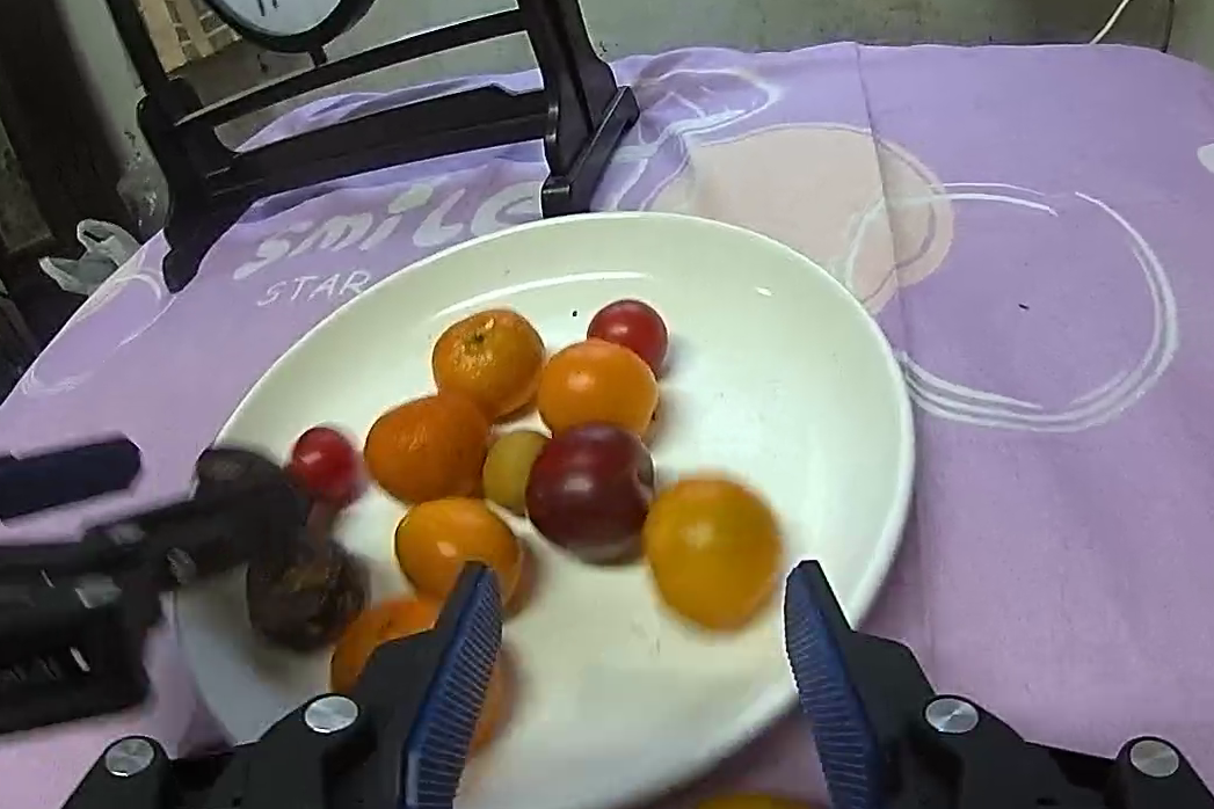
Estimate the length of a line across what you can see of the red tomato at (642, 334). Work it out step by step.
Actual size ≈ 2.8 cm
Endpoints: (600, 311), (667, 348)
Size in the image = sqrt((667 - 600)^2 + (348 - 311)^2) = 77 px
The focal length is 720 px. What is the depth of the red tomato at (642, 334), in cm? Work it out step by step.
Depth = focal length * actual size / size in the image = 720 * 2.8 / 77 = 26.2 cm
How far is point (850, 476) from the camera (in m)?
0.201
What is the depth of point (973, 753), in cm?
6.8
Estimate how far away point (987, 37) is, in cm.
83.2
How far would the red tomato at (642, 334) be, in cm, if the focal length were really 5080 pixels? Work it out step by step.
Depth = focal length * actual size / size in the image = 5080 * 2.8 / 77 = 184.7 cm
